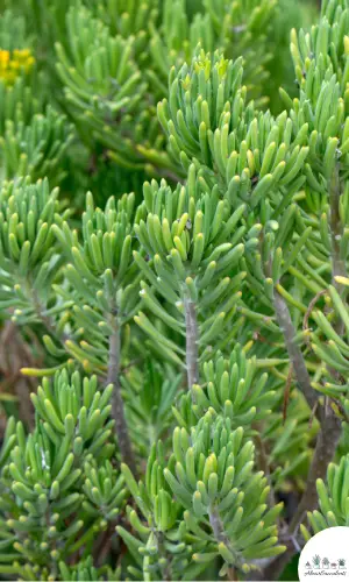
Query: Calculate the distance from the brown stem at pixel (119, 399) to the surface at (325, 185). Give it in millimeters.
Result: 203
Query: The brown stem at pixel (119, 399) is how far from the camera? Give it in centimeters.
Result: 74.4
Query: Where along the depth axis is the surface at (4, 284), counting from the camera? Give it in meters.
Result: 0.727
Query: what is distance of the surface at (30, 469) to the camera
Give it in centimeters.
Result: 70.0
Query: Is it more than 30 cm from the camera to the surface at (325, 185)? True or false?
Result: true
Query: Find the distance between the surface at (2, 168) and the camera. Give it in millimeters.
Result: 851
